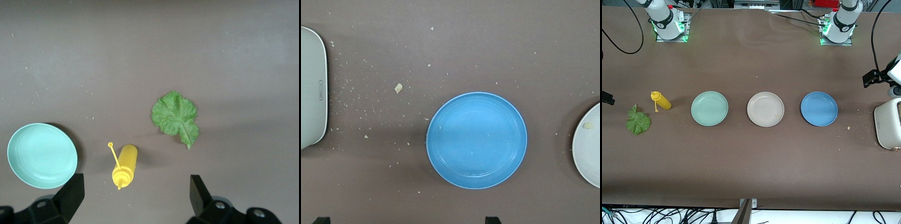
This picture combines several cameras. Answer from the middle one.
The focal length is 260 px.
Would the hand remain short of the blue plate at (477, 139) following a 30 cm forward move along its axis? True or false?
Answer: True
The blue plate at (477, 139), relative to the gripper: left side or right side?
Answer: right
